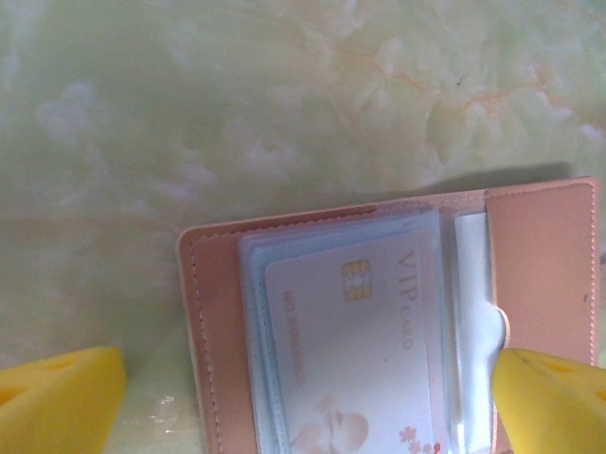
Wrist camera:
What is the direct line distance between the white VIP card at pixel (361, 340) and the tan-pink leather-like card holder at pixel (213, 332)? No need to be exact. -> Roughly 4 cm.
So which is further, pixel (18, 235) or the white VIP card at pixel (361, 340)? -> The white VIP card at pixel (361, 340).
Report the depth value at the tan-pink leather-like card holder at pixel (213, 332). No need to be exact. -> Roughly 10 cm.
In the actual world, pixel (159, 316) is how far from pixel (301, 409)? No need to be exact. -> Roughly 5 cm.
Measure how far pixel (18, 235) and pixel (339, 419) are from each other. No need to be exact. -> Roughly 10 cm.
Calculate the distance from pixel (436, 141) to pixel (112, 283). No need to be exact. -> Roughly 11 cm.
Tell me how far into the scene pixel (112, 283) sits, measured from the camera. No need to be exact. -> Roughly 9 cm.
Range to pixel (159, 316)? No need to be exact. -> Roughly 10 cm.
